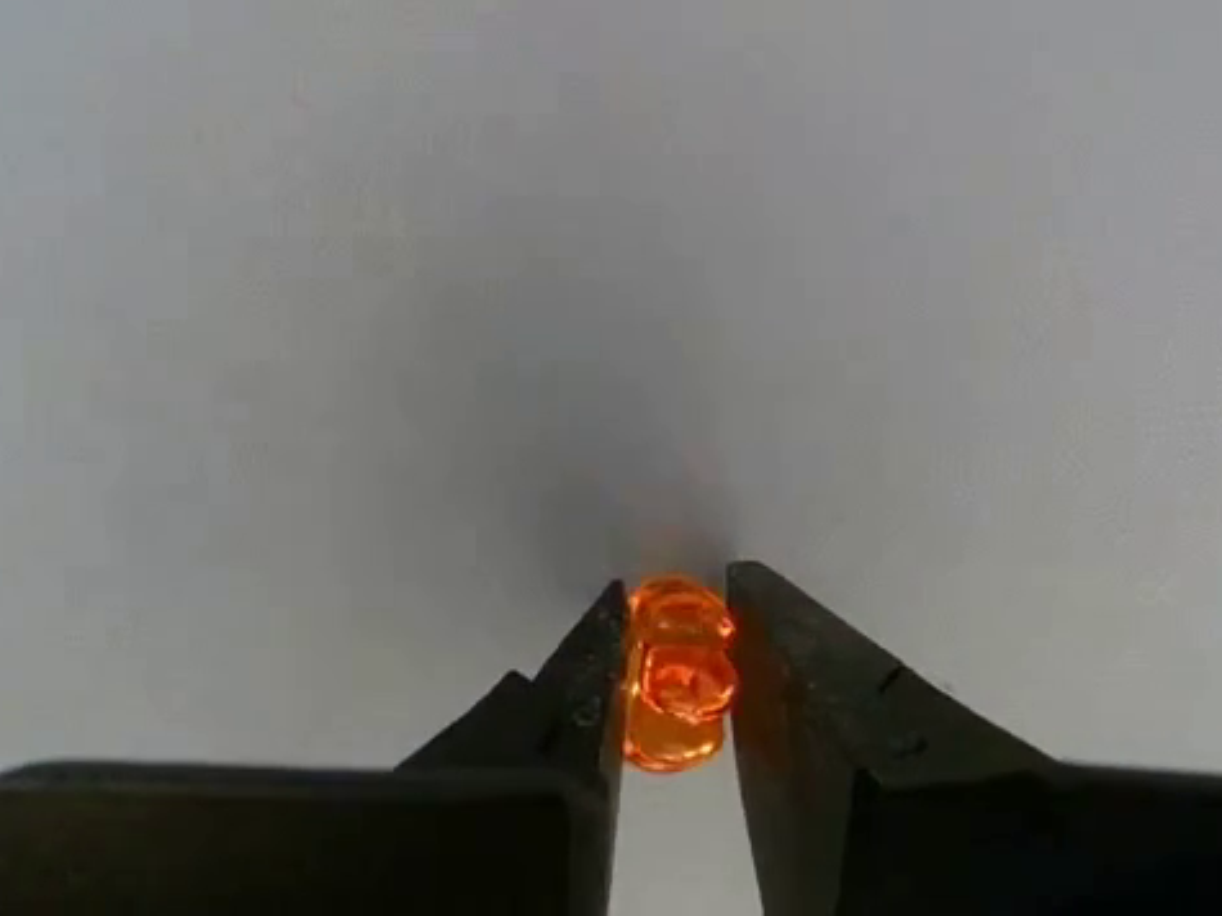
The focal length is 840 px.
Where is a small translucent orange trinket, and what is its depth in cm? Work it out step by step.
Pixel: (675, 672)
Edges: (680, 575), (680, 770)
Size in pixels = 770 - 575 = 195 px
Actual size ~ 2.4 cm
Distance = focal length * actual size / size in pixels = 840 * 2.4 / 195 = 10.3 cm
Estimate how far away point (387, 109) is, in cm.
9.4
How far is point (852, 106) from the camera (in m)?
0.098
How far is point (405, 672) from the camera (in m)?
0.118
